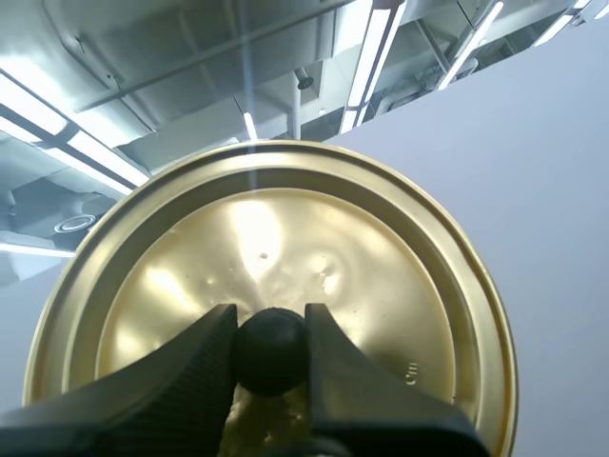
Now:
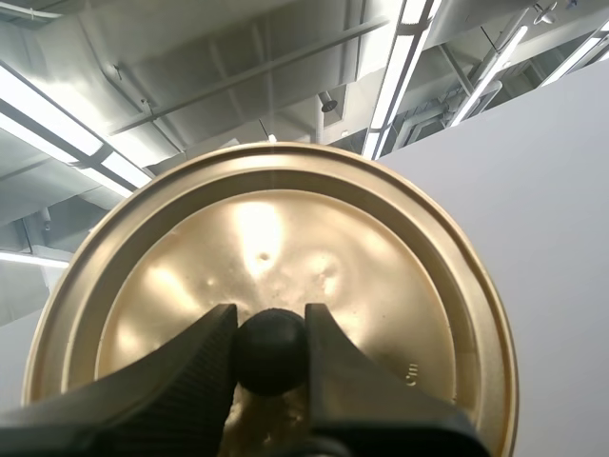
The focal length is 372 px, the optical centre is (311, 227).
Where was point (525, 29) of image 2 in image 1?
[501, 6]
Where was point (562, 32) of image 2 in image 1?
[535, 10]
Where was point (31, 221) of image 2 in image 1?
out of view
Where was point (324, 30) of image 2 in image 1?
[299, 2]
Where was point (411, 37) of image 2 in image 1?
[388, 11]
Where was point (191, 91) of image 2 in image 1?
[161, 67]
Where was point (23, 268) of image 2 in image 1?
out of view
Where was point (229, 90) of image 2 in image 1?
[201, 66]
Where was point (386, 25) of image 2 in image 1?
out of view
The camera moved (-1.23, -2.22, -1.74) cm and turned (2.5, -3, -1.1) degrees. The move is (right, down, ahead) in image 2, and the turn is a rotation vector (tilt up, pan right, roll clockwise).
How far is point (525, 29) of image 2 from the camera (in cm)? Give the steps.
In image 1: (501, 6)
Lens distortion: small
Without the rotation = (501, 6) rotated by (-2.5, 3, 1.1) degrees = (525, 25)
Shift in y = 25 − 29 = -4 px, too small to triangulate
Estimated depth ≈ 213.1 cm
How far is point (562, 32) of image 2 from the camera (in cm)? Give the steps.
In image 1: (535, 10)
Lens distortion: small
Without the rotation = (535, 10) rotated by (-2.5, 3, 1.1) degrees = (561, 29)
Shift in y = 29 − 32 = -3 px, too small to triangulate
Estimated depth ≈ 235.5 cm
